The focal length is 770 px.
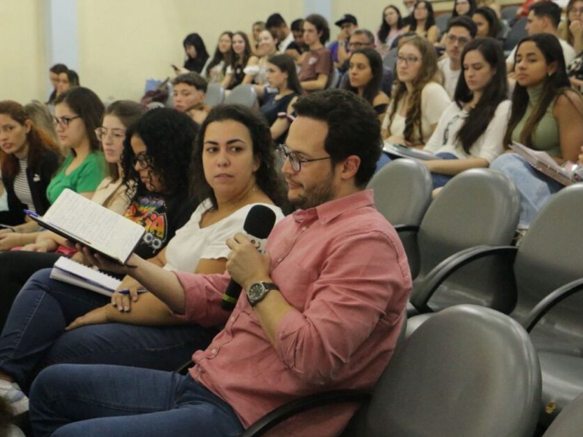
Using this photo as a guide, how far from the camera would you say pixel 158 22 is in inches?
377

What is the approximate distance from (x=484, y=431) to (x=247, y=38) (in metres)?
7.44

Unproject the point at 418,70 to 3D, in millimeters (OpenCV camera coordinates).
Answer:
(697, -813, 4257)

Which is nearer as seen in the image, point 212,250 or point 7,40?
point 212,250

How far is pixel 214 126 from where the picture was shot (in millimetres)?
2227

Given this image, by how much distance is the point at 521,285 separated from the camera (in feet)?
8.10

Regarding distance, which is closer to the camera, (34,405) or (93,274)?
(34,405)

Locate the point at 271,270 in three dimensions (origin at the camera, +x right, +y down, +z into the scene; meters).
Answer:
(-0.04, 0.11, 1.69)

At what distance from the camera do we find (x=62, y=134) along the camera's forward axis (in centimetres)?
345

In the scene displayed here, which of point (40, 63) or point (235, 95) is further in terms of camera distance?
point (40, 63)

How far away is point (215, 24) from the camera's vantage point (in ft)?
33.1

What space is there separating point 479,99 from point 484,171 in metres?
1.05

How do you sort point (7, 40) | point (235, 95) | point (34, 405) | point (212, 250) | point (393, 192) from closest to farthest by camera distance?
point (34, 405) < point (212, 250) < point (393, 192) < point (235, 95) < point (7, 40)

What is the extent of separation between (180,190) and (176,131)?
205mm

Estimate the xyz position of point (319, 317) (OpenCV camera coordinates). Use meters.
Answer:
(0.05, 0.19, 1.44)

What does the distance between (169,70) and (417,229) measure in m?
7.46

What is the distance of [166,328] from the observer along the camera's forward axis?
210cm

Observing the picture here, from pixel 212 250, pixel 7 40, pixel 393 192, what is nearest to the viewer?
pixel 212 250

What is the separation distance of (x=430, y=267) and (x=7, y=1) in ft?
22.7

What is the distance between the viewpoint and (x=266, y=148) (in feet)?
7.44

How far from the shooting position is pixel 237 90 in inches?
260

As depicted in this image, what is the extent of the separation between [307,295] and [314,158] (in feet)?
0.98

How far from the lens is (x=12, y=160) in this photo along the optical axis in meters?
3.75
